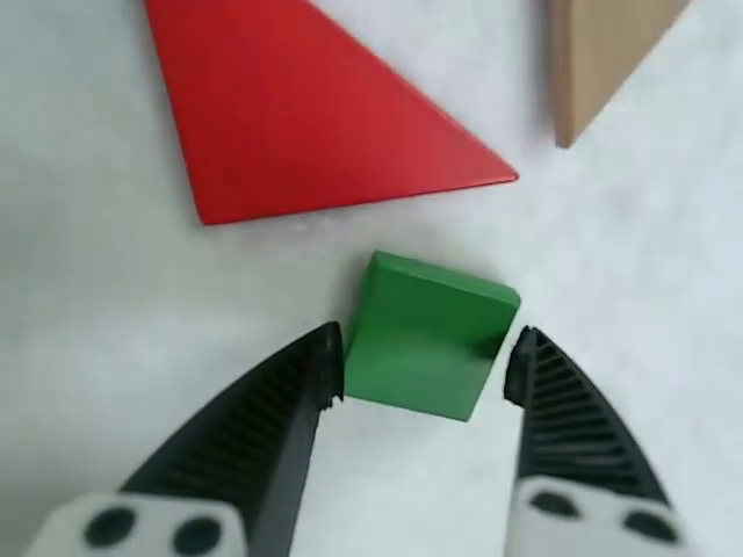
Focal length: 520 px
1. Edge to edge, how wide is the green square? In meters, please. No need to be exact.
0.03 m
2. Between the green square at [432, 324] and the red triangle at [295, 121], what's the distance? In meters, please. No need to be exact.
0.05 m
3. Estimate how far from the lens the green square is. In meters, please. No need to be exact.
0.12 m
